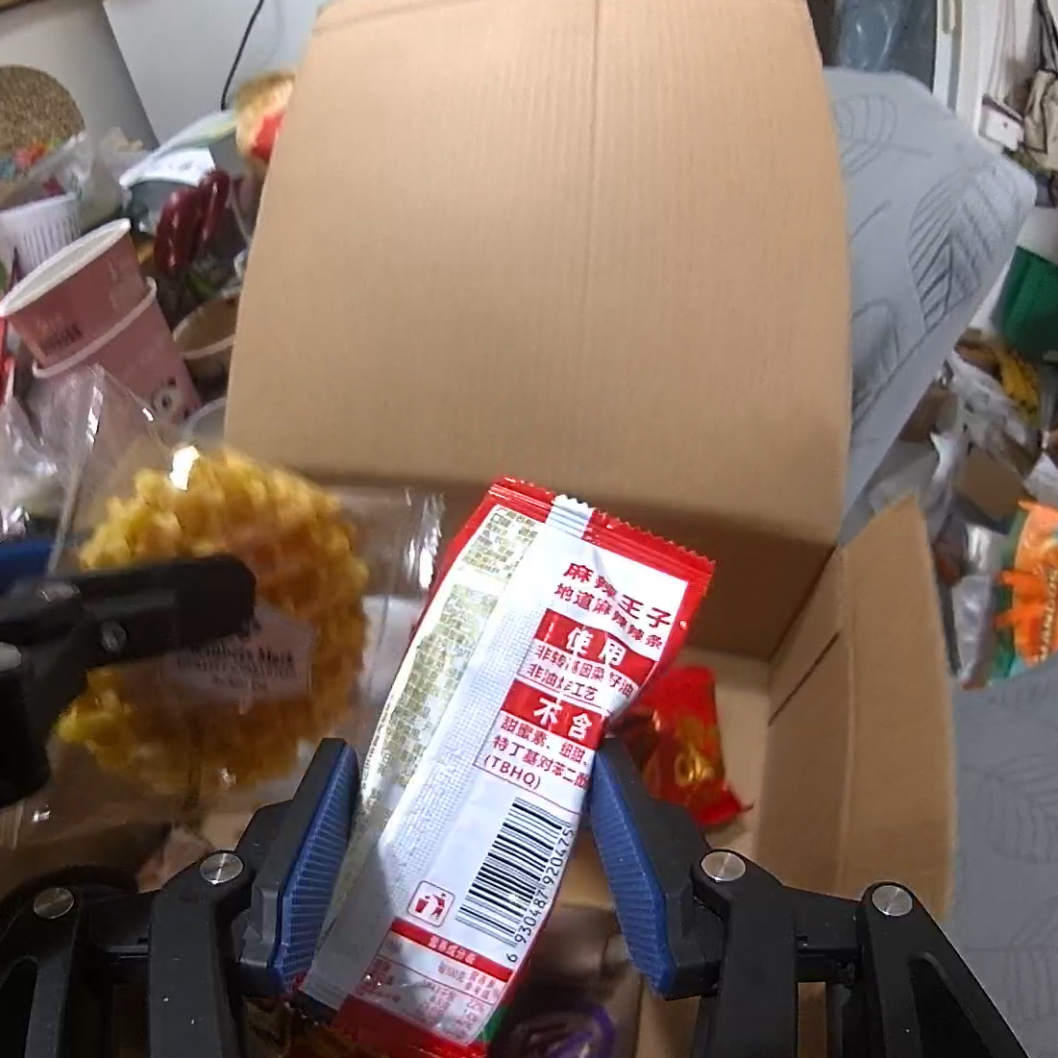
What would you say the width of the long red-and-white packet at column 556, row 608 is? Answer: 4.5 centimetres
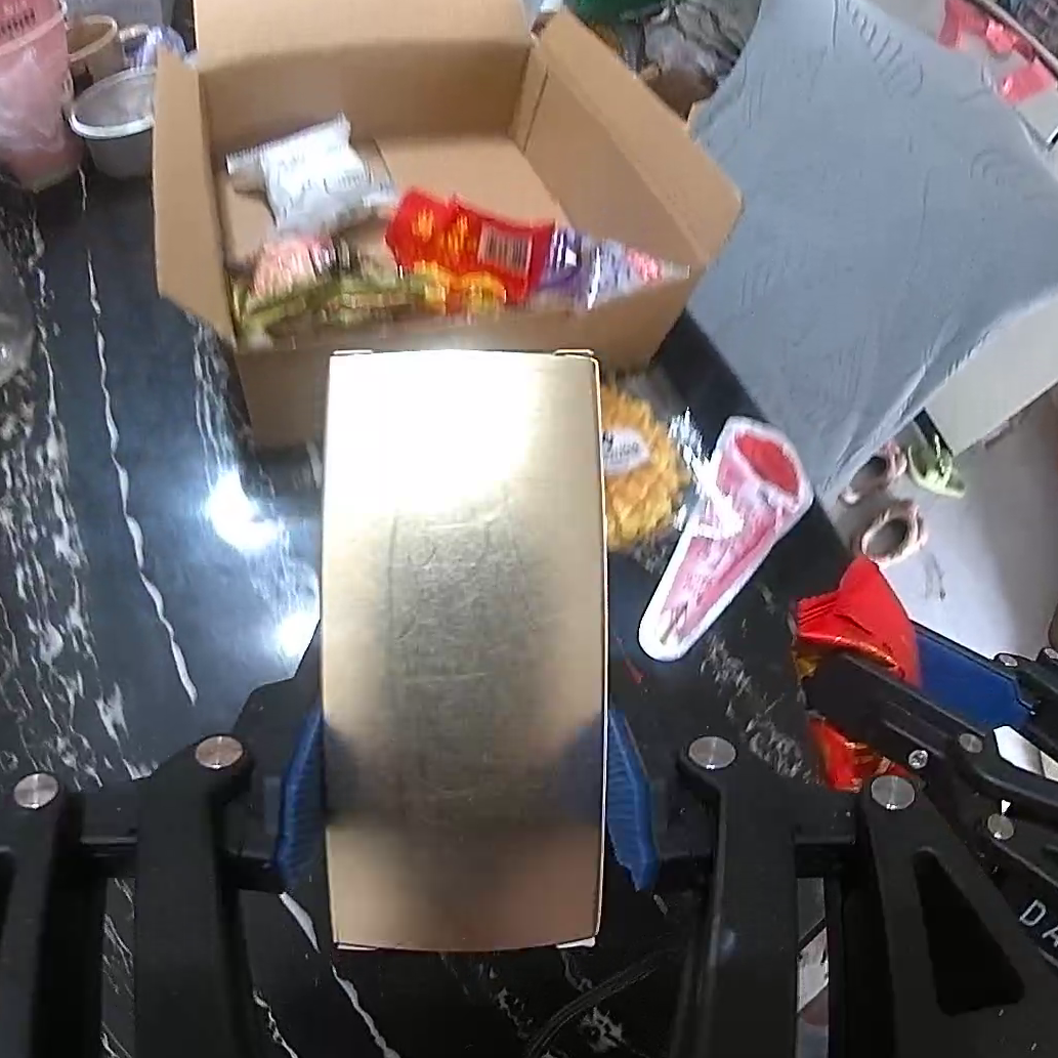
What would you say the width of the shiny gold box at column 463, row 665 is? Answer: 4.2 centimetres
